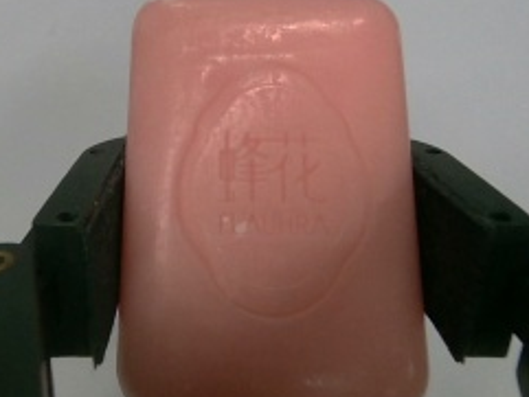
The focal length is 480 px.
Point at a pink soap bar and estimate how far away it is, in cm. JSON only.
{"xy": [271, 316], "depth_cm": 7.3}
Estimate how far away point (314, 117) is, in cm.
7.8
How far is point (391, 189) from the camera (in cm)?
7.8
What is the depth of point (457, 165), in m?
0.083
